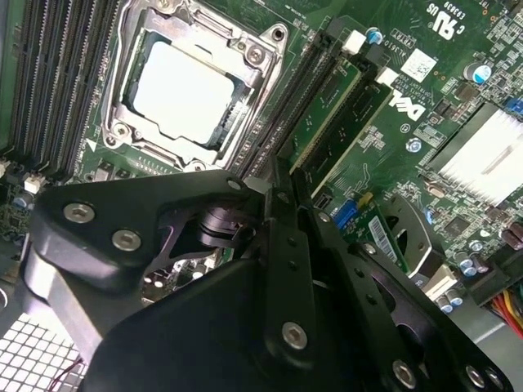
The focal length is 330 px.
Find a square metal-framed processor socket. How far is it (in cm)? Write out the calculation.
Pixel: (193, 77)
Edge pixels: (112, 66), (263, 105)
Size in the image = √((263 − 112)² + (105 − 66)²) = 156 px
True size ≈ 7.8 cm
Depth = focal length × true size ÷ size in the image = 330 × 7.8 ÷ 156 = 16.5 cm
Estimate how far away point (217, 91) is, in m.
0.16
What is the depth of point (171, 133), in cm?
17.5
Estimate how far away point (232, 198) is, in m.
0.12
